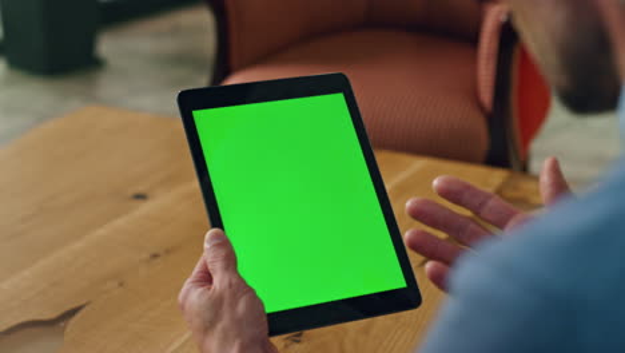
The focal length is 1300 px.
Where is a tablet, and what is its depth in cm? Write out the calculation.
Location: (301, 199)
Edge pixels: (234, 84), (365, 317)
Apparent size = sqrt((365 - 234)^2 + (317 - 84)^2) = 267 px
True size ≈ 26.5 cm
Depth = focal length * true size / apparent size = 1300 * 26.5 / 267 = 129.0 cm
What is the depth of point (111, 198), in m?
1.576
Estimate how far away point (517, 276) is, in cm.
76.4
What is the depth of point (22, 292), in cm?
136.0
